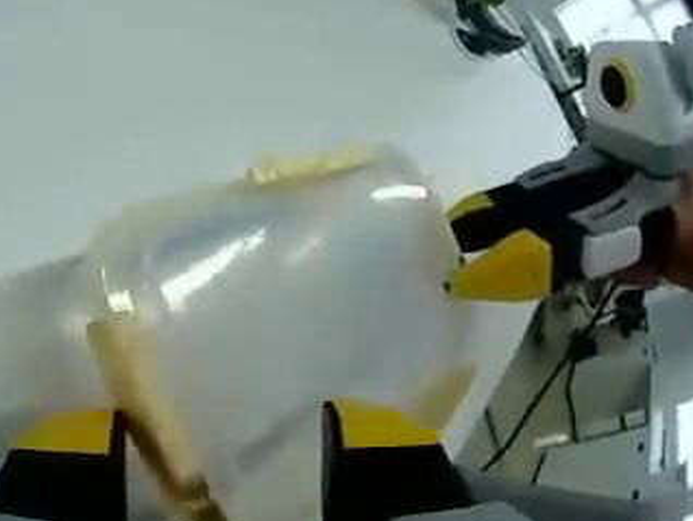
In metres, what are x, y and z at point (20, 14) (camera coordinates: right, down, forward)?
(-0.144, -0.109, 0.147)

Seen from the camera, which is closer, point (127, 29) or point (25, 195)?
point (25, 195)

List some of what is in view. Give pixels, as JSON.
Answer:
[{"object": "empty clear container", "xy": [273, 317]}]

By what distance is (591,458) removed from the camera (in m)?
2.296

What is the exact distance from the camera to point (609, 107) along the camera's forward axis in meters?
0.233

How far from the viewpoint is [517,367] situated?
241.2 cm

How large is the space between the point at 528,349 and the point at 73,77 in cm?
279.3

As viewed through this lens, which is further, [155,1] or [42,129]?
[155,1]

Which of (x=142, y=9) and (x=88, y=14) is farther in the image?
(x=142, y=9)

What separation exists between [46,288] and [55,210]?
0.103ft

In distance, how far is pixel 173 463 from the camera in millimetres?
107

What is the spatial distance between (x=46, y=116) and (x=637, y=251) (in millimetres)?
277

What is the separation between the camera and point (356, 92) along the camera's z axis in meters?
0.345

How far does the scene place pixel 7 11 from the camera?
5.58 inches

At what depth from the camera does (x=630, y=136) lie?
223 millimetres

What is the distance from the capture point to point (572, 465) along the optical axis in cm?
231.8

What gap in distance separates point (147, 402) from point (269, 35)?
259mm

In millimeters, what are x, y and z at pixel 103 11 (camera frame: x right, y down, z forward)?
(-119, -124, 184)
